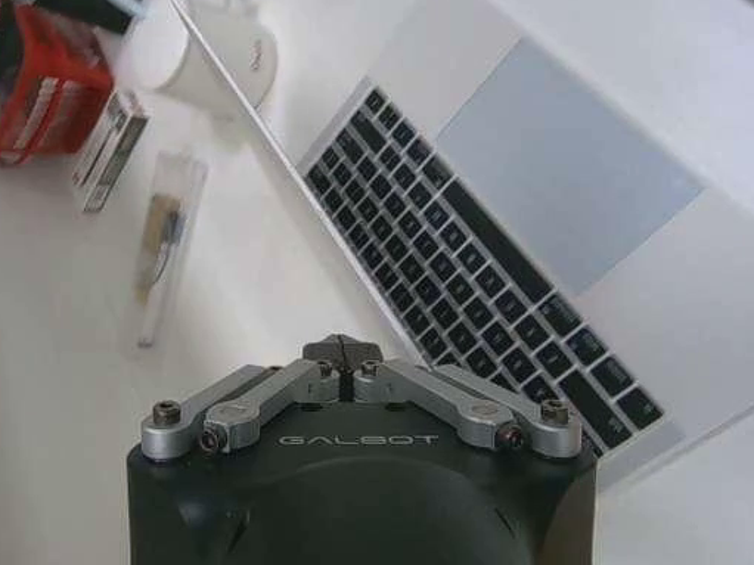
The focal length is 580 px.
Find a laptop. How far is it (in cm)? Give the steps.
Location: (523, 232)
Edge pixels: (345, 92), (745, 411)
Apparent span = sqrt((745 - 345)^2 + (411 - 92)^2) = 512 px
True span: about 30.9 cm
Depth = focal length * true span / apparent span = 580 * 30.9 / 512 = 35.0 cm
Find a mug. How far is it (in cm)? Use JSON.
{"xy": [168, 64], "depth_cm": 43.4}
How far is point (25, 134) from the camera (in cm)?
65.0
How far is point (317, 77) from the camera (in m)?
0.468
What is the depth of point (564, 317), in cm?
31.7
